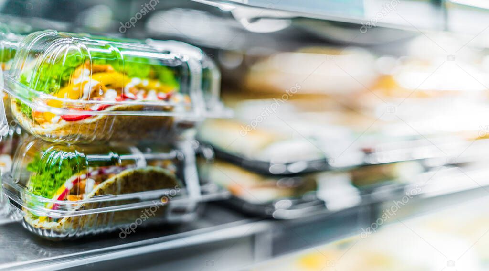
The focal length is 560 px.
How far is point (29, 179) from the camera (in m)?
0.478
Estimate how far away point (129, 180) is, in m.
0.511
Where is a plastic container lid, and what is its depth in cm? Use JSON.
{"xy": [102, 89], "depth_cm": 48.1}
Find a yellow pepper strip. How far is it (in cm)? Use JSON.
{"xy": [111, 79], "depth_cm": 49.0}
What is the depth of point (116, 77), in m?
0.495
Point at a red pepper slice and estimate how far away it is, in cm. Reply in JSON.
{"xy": [74, 117], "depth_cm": 47.2}
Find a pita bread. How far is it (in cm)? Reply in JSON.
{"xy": [101, 126], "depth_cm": 49.5}
